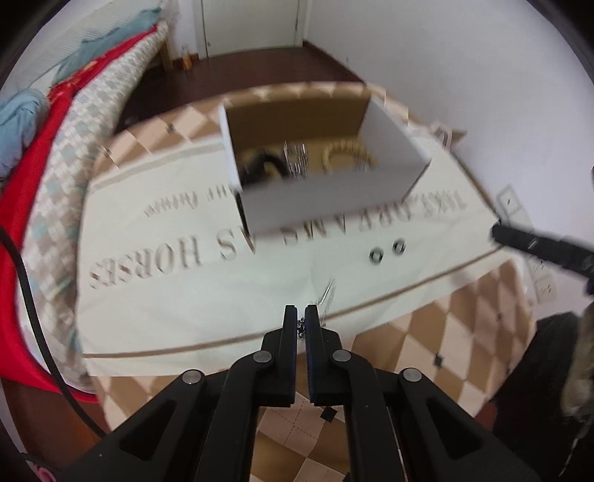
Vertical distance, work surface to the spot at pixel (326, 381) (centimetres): 11.2
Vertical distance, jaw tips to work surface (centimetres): 6.0
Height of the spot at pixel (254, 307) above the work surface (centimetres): 0.0
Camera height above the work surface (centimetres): 19.3
